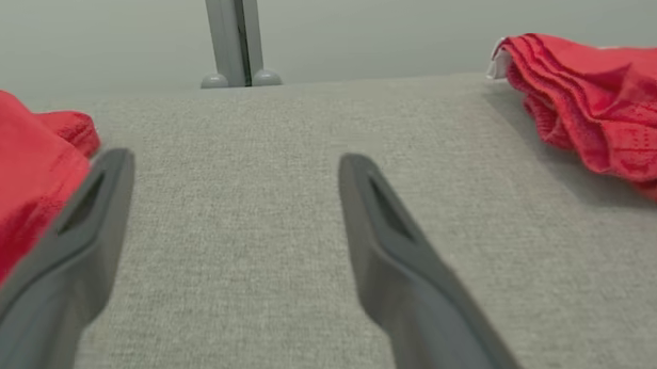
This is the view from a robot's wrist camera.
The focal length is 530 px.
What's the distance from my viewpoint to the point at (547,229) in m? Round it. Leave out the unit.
0.25
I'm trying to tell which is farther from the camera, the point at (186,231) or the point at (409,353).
point at (186,231)
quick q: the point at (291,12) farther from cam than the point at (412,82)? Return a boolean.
true
